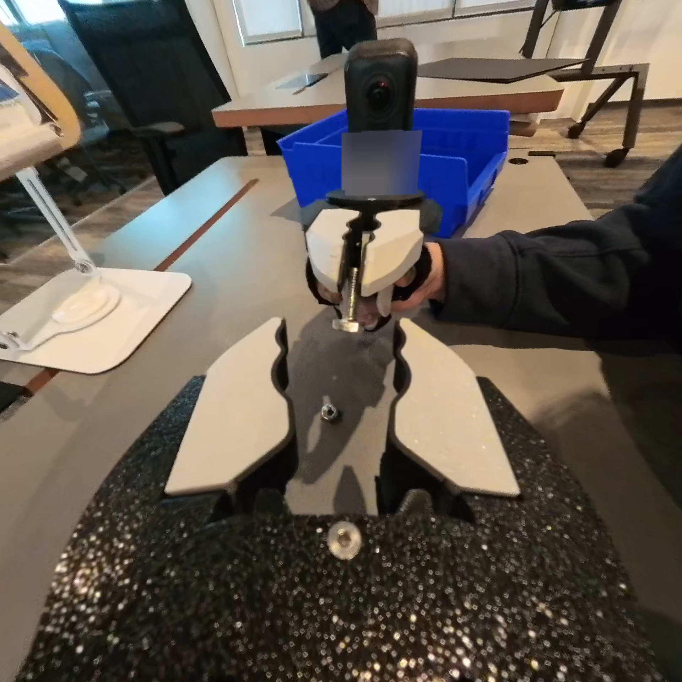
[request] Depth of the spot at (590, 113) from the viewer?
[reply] 2.38 m
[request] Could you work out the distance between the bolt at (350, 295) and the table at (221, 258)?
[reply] 0.35 m
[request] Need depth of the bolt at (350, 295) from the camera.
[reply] 0.13 m
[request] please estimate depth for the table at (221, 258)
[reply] 0.42 m
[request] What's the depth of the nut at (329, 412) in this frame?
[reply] 0.24 m
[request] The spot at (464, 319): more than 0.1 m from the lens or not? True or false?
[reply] true
